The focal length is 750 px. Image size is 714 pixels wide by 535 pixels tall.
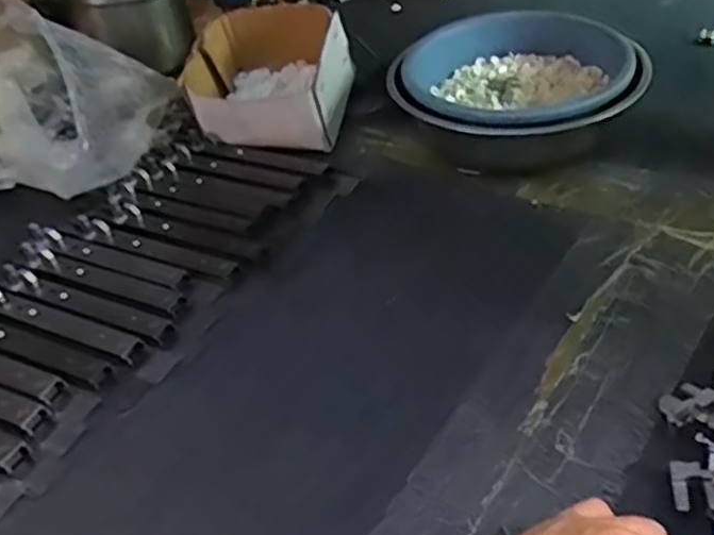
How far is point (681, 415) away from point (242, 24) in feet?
1.807

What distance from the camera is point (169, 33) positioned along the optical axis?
2.849 feet

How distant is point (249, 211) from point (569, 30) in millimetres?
350

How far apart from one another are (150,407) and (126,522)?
3.15 inches

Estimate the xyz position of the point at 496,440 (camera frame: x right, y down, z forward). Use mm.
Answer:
(81, 100, 433)

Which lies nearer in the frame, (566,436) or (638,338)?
(566,436)

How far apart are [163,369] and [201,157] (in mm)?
256

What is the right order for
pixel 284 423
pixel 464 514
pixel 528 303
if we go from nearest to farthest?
pixel 464 514 < pixel 284 423 < pixel 528 303

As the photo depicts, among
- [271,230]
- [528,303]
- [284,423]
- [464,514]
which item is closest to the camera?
[464,514]

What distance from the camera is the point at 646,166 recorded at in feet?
2.053

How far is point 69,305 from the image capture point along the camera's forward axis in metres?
0.560

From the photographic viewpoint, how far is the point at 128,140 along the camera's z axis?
0.707 m

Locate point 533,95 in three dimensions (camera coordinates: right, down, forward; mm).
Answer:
(167, -163, 695)

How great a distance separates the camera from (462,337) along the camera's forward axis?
0.500 m

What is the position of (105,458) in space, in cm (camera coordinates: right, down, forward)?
(-14.9, 11.4, 46.0)

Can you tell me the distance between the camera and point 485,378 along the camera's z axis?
0.470 meters

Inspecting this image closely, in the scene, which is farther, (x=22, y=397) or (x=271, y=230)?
(x=271, y=230)

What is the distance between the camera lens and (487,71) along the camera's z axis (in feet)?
2.362

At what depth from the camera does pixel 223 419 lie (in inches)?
18.33

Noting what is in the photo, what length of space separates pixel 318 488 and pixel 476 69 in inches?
18.04

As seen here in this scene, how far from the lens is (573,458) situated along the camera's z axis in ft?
1.368

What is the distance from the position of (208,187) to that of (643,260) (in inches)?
14.52

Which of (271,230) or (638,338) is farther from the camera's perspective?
(271,230)
